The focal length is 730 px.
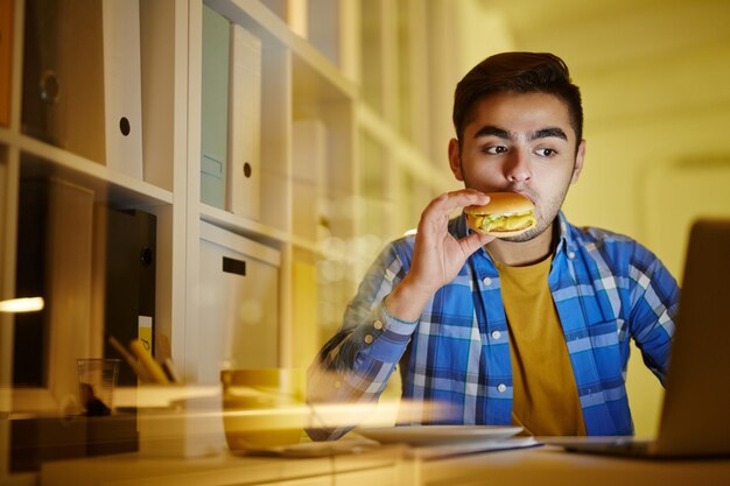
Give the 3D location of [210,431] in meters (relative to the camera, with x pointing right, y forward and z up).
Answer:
(-0.25, 1.17, -0.30)

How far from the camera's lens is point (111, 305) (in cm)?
114

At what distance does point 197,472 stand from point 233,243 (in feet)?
2.92

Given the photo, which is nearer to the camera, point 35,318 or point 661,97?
point 35,318

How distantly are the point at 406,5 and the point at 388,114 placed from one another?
0.45 m

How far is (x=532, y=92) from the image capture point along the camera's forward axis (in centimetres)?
158

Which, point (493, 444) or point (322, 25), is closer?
point (493, 444)

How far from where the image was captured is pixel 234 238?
5.07 feet

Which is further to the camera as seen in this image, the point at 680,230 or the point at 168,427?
the point at 680,230

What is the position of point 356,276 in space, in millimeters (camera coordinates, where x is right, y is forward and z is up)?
(-28, 2320, -108)

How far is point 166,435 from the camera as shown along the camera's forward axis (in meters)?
1.14

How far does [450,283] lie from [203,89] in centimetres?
64

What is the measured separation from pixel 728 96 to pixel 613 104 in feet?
1.83

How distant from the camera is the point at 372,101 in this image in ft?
8.89

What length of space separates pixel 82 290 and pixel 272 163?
0.65 m

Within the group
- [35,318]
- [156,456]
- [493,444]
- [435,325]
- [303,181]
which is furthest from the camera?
[303,181]

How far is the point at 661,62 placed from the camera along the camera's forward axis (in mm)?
3600

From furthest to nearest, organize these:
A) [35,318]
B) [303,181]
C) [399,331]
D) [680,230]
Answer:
[680,230] → [303,181] → [399,331] → [35,318]

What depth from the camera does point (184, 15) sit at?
137cm

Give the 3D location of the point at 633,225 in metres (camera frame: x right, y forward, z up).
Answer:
(1.31, 3.55, 0.09)

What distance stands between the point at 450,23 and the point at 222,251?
196 cm

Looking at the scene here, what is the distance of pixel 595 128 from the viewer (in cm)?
361

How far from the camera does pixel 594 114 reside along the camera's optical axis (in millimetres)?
3635
